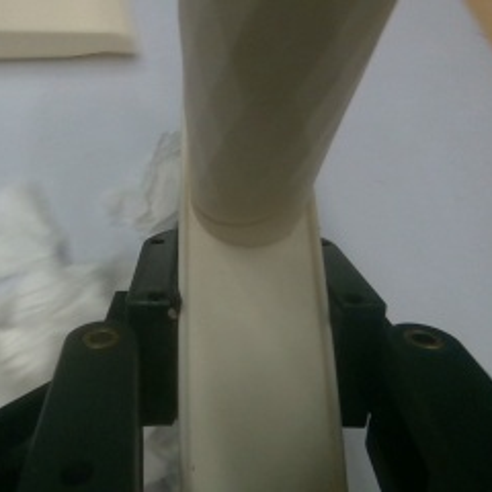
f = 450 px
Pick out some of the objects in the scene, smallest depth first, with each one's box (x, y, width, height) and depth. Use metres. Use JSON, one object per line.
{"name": "beige plastic object", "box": [180, 0, 214, 244], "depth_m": 0.063}
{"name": "beige plastic object", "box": [178, 199, 168, 293], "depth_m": 0.089}
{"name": "crumpled white tissue", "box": [105, 131, 77, 105], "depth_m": 0.178}

